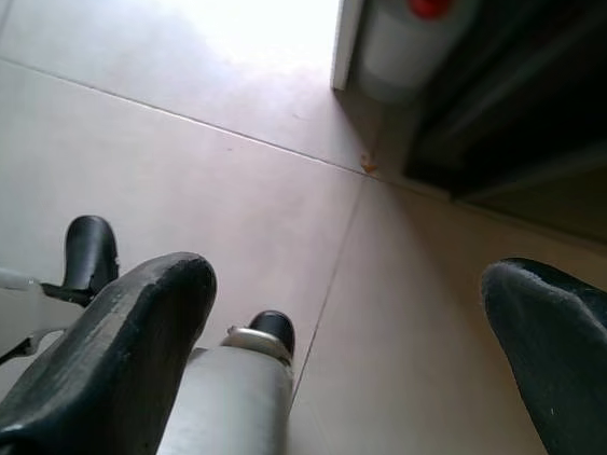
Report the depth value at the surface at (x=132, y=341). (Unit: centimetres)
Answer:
~6.5cm
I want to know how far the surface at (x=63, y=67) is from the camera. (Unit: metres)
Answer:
~0.633m
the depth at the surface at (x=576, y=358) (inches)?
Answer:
~2.8in
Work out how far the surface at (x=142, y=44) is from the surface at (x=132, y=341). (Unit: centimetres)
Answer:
~66.6cm
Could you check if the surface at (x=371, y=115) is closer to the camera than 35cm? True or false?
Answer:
false
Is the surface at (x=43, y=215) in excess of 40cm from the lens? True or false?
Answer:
true
